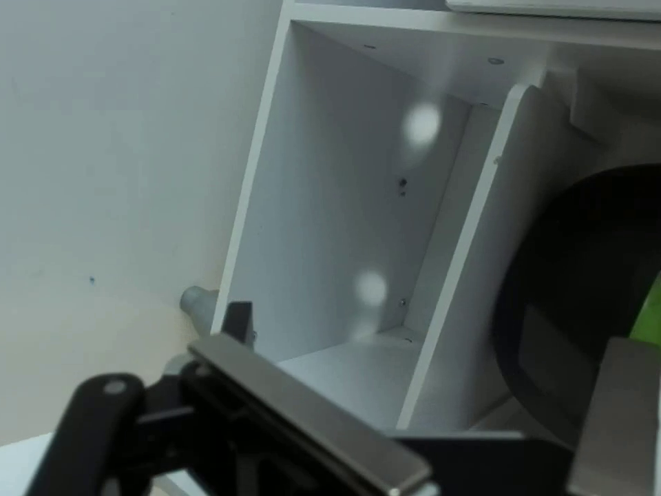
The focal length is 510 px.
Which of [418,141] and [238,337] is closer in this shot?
[238,337]

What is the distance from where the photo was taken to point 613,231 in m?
0.251

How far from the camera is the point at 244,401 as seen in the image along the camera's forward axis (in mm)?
94

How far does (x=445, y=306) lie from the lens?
0.794 ft

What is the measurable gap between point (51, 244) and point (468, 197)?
0.378m

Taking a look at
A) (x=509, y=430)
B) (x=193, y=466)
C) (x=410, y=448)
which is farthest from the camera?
(x=509, y=430)

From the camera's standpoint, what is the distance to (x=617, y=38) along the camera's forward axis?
0.190 m

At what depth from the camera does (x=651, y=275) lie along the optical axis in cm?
22.9

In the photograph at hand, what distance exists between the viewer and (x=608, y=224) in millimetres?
255

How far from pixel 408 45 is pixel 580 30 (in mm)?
104

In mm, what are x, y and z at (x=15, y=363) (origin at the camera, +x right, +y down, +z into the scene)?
(-200, 73, 307)

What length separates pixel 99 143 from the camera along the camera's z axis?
0.299 m

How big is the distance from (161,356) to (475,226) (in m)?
0.273

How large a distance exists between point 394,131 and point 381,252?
0.112 metres

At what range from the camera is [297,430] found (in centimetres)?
8.4

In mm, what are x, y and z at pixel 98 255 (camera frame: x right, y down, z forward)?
(-153, 5, 325)

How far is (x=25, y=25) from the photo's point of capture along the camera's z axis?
0.815ft

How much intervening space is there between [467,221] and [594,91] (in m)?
0.107

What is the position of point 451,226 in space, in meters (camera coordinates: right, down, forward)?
(0.122, -0.021, 0.524)

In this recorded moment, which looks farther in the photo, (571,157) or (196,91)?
(196,91)

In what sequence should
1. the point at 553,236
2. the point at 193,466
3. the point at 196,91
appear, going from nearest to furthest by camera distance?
the point at 193,466 → the point at 553,236 → the point at 196,91

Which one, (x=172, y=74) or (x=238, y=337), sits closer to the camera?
(x=238, y=337)

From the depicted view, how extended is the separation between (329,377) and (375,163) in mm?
175
